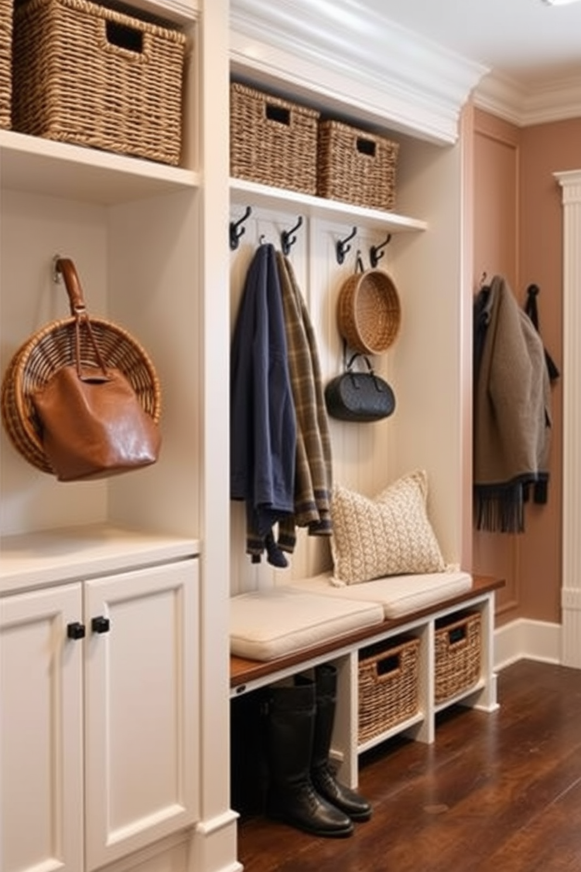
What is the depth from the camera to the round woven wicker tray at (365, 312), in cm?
359.2
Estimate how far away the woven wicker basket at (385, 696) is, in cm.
316.6
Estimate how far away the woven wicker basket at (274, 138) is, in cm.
300.0
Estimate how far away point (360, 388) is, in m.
3.537
